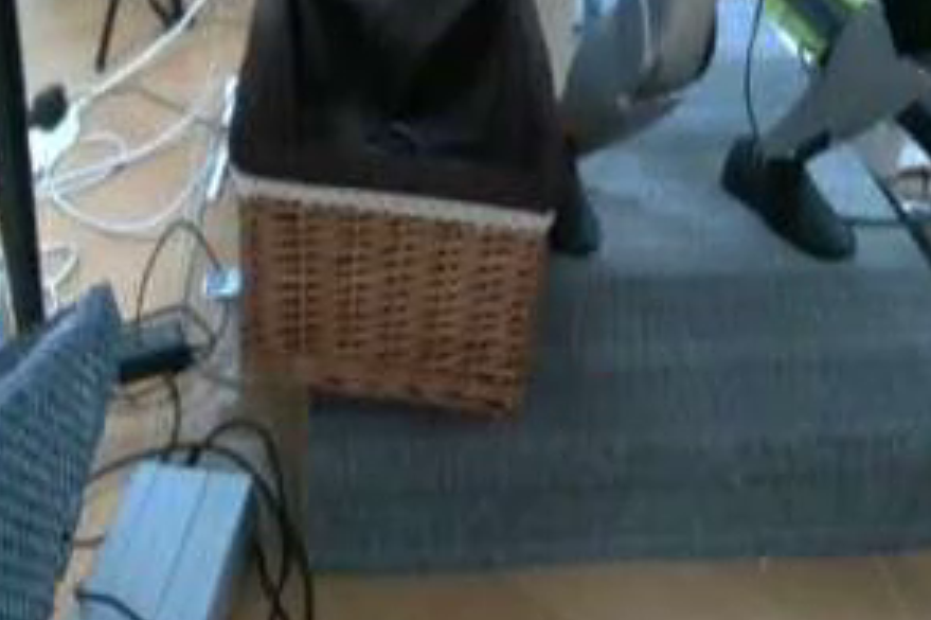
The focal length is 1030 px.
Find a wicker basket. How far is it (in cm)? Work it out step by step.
Position in the image: (379, 294)
Endpoints: (246, 279), (536, 315)
Size in the image = √((536 - 246)² + (315 - 279)²) = 292 px
Physical size ≈ 28.9 cm
Depth = focal length · physical size / size in the image = 1030 · 28.9 / 292 = 101.9 cm
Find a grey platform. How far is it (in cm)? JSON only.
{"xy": [738, 395], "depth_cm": 111.9}
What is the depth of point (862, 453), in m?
1.073
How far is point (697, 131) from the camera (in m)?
1.525
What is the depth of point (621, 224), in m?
1.345
